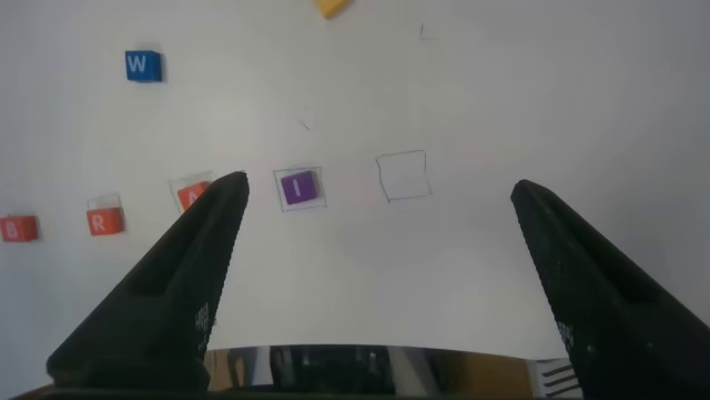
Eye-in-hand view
> Depth of the spot at pixel (385, 240) from the viewer? I need it in cm. Leave out the unit.
38.8
> Judge whether the spot at pixel (143, 373) lies more than 20 centimeters away from the camera. Answer yes or no.
No
> i need the depth for the spot at pixel (64, 105)
I need it in cm. Leave out the unit.
39.8
